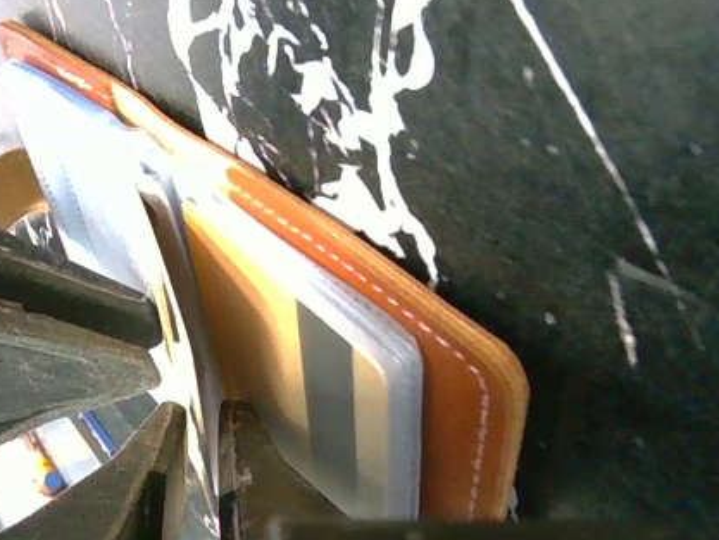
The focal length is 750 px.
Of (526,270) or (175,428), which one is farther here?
(175,428)

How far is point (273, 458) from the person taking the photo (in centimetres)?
10.6

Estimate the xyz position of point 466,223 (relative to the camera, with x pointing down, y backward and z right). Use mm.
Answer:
(-5, -86, 11)

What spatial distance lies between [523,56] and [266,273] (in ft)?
0.175

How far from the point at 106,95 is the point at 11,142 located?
0.116 m

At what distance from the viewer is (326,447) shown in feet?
0.387

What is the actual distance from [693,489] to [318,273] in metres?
0.050

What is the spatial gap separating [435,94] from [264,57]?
1.22 inches

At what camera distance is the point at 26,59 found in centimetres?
16.6

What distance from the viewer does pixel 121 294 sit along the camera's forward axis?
0.535 feet

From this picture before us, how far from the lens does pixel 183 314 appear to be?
14.0 centimetres

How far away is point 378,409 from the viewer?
0.324 feet

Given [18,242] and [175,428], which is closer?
[175,428]

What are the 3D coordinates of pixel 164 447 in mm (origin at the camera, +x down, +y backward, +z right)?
(28, -112, -30)

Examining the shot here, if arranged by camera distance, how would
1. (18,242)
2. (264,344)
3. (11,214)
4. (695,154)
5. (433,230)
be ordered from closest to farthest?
(695,154), (433,230), (264,344), (18,242), (11,214)

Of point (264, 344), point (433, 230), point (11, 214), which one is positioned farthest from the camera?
point (11, 214)

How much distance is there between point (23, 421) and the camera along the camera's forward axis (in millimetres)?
156

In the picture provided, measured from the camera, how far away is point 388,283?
0.311 ft

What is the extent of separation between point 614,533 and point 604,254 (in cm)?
4.1

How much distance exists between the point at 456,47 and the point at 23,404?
0.125 metres

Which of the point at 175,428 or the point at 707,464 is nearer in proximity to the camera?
the point at 707,464

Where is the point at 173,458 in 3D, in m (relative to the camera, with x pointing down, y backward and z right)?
(0.031, -0.119, -0.031)

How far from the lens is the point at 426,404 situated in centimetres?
9.5
